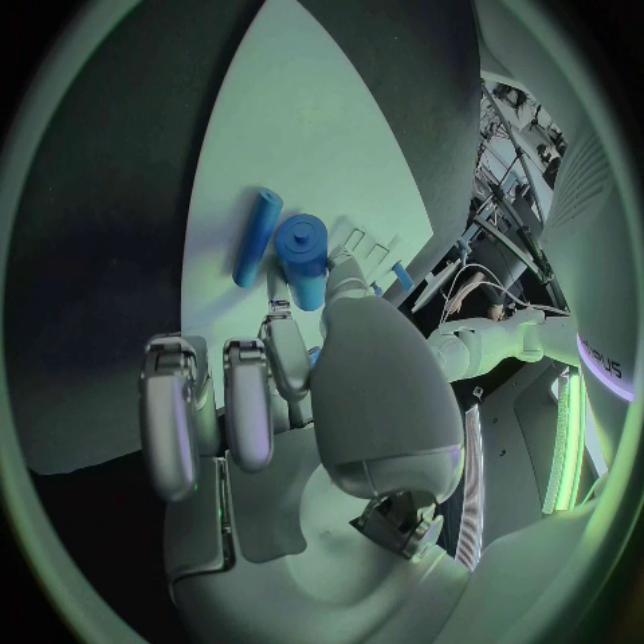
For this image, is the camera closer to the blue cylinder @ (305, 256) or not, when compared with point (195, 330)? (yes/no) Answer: Yes.
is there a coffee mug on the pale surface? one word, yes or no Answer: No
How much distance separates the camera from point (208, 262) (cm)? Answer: 9.7 centimeters.
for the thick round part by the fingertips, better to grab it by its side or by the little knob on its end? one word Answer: Side
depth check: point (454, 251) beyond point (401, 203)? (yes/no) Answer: Yes.
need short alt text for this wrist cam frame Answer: Robot hand reaching toward blue parts
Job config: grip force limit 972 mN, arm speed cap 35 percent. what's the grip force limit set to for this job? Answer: The grip force limit is 972 mN.
